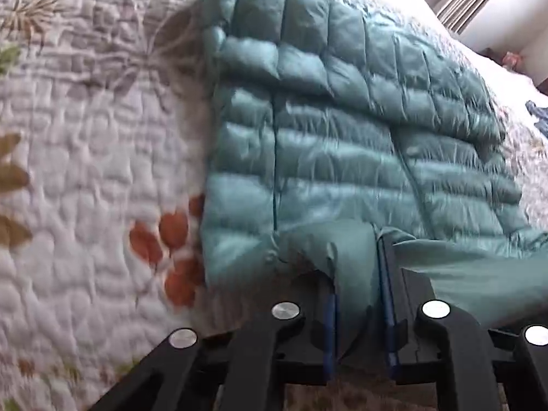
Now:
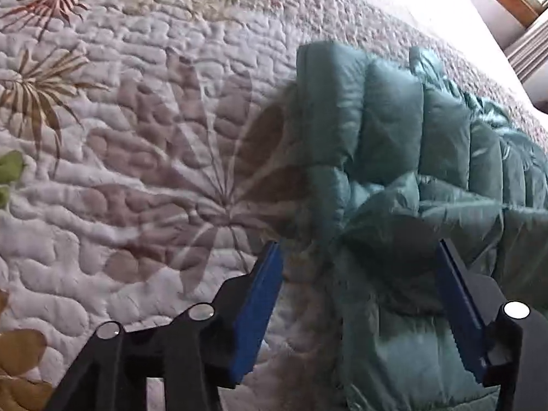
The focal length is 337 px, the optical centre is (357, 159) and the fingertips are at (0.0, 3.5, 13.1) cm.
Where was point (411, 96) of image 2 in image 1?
out of view
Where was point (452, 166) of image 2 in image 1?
[310, 27]
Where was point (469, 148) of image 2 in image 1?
[327, 17]
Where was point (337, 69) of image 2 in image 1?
out of view
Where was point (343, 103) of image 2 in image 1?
out of view
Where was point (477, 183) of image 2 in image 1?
[336, 40]
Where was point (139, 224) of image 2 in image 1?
[91, 71]
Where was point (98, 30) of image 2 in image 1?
out of view
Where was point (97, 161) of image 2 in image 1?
[67, 45]
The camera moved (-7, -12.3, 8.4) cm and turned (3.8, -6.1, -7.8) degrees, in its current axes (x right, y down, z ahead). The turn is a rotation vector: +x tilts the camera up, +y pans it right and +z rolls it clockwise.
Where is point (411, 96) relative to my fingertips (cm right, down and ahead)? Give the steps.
Same point in image 1: out of view, so can't triangulate
Depth by eye ~ 25.3 cm
Right of the camera ~ 4.2 cm
Down from the camera ~ -4.8 cm
Offset = (right, down, depth) - fingertips = (4.2, -4.8, 25.3) - (0.0, 3.5, 13.1) = (4.2, -8.3, 12.2) cm
If I closed now, would that point be between the fingertips? no
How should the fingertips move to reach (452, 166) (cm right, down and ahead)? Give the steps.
Same point in image 1: (310, 27)
Lens distortion: too large to triangulate
Depth by eye ~ 25.4 cm
Right of the camera ~ 7.4 cm
Down from the camera ~ 0.6 cm
Offset = (right, down, depth) - fingertips = (7.4, 0.6, 25.4) - (0.0, 3.5, 13.1) = (7.4, -2.9, 12.3) cm
If I closed now, would that point be between the fingertips? no
